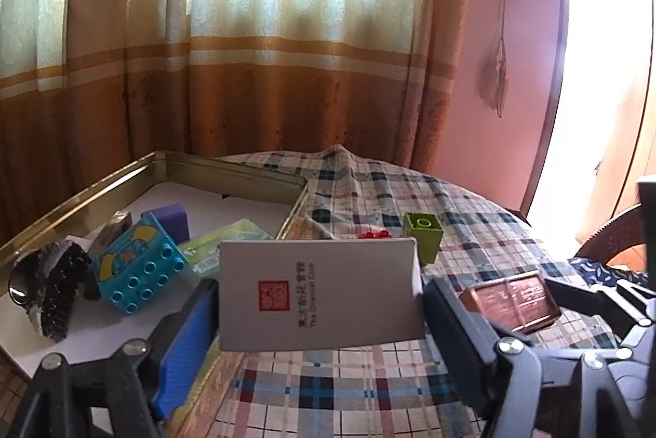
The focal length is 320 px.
Q1. Would a gripper entering from the left border of the photo reach the gold tray @ [228, 169] sooner than one entering from the right border?
A1. Yes.

Q2. If only the left half of the picture were blacked out, would the purple block @ [171, 221] be mostly blacked out too?
A2. Yes.

